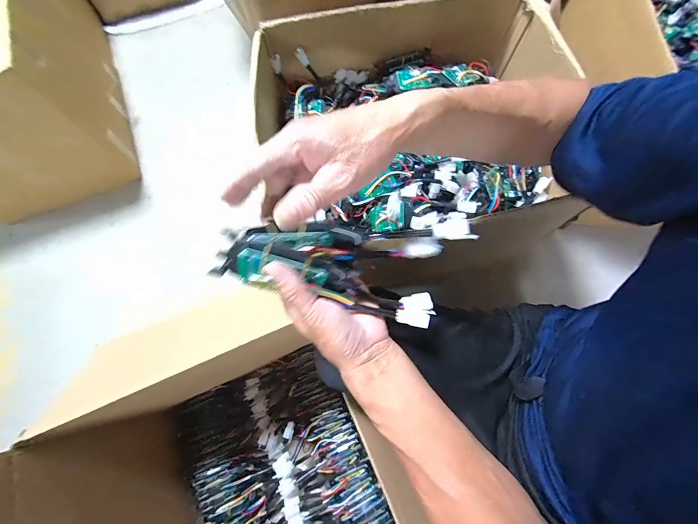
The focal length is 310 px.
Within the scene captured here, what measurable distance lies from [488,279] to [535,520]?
0.566 m

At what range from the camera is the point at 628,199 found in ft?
0.889

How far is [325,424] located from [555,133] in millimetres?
673

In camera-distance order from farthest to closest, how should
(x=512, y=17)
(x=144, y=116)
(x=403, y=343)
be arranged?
(x=144, y=116)
(x=512, y=17)
(x=403, y=343)

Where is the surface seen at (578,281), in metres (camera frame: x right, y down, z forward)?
(0.620, 0.052, 0.833)

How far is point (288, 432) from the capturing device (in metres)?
0.673

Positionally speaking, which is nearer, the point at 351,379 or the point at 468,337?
the point at 351,379

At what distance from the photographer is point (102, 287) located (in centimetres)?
92.8

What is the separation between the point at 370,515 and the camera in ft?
2.074

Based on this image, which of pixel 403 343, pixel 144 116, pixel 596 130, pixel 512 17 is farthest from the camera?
pixel 144 116

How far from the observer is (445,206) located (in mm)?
570

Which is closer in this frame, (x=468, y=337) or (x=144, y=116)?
(x=468, y=337)

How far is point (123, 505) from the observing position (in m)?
0.720

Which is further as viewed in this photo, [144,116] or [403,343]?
[144,116]

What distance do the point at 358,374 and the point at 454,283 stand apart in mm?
551

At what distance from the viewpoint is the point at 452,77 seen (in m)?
0.624

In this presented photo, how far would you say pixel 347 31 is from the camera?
0.624 meters

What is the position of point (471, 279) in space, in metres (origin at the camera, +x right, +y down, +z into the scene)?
(0.305, 0.044, 0.769)

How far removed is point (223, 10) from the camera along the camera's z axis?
122.6 cm

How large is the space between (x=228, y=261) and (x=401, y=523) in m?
0.365

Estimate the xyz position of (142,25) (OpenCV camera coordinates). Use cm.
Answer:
(-80.1, -91.7, 119.9)

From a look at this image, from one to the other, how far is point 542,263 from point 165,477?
107.3 cm

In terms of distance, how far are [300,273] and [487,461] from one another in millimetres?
241
